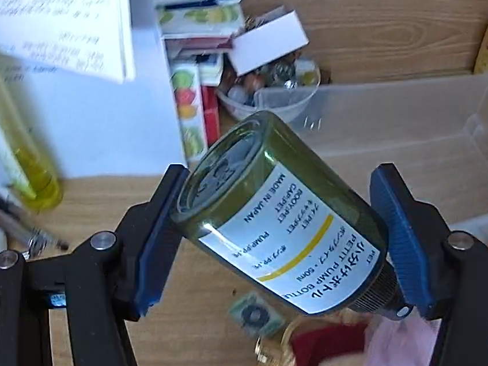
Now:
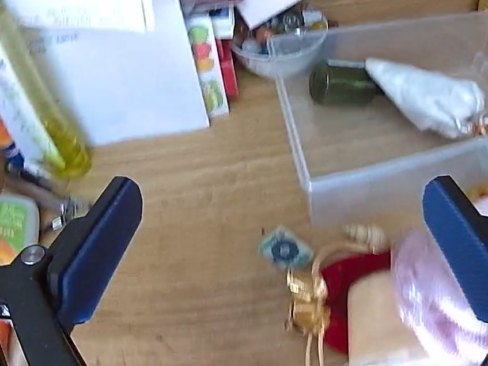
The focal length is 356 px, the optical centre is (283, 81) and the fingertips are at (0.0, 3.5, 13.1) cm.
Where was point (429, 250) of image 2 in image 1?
[405, 341]
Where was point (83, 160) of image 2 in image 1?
[54, 191]
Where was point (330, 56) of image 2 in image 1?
[319, 113]
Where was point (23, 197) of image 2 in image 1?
out of view
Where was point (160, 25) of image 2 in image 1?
[141, 70]
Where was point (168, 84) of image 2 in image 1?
[146, 127]
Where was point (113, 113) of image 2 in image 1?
[89, 148]
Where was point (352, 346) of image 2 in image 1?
out of view
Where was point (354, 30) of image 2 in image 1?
[346, 88]
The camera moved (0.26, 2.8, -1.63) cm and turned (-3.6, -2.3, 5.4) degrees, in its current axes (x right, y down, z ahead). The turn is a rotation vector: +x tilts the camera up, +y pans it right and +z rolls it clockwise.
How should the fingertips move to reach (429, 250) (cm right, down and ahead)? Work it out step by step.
Match in image 1: (405, 341)
Lens distortion: too large to triangulate
Estimated depth: about 15.1 cm
Right of the camera: about 7.3 cm
Down from the camera: about 8.4 cm
Offset = (right, down, depth) - fingertips = (7.3, 8.4, 15.1) - (0.0, 3.5, 13.1) = (7.3, 4.9, 2.0) cm
Between the fingers? no
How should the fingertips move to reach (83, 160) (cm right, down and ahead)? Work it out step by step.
Match in image 1: (54, 191)
Lens distortion: too large to triangulate
Estimated depth: about 29.6 cm
Right of the camera: about -19.2 cm
Down from the camera: about 7.6 cm
Offset = (right, down, depth) - fingertips = (-19.2, 7.6, 29.6) - (0.0, 3.5, 13.1) = (-19.2, 4.1, 16.5) cm
Between the fingers? no
